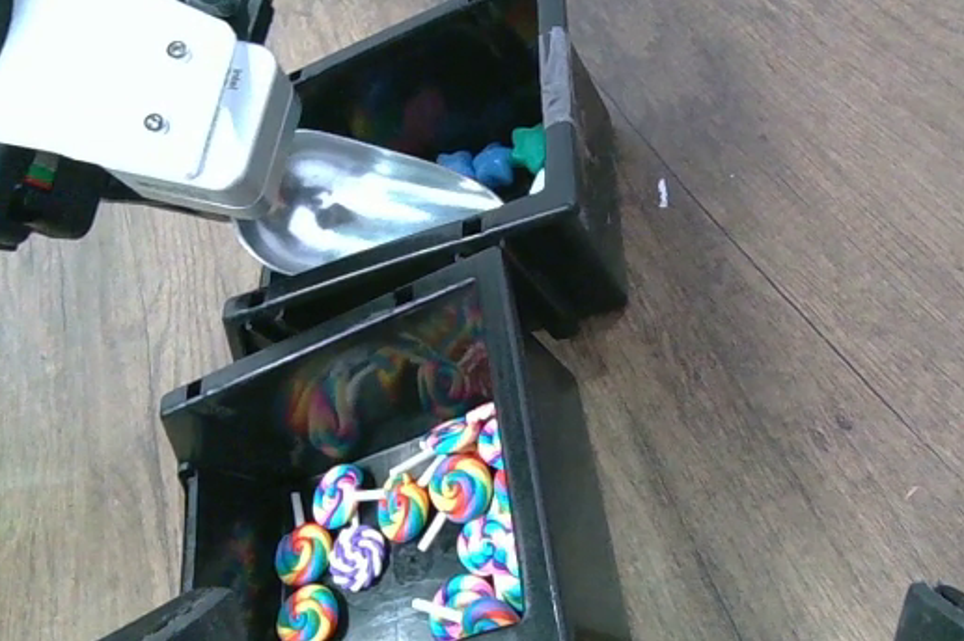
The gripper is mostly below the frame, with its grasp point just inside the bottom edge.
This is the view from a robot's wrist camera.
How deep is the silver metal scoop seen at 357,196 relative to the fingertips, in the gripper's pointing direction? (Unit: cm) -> I'd say 22.4 centimetres.
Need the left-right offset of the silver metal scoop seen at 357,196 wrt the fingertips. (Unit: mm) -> 86 millimetres left.
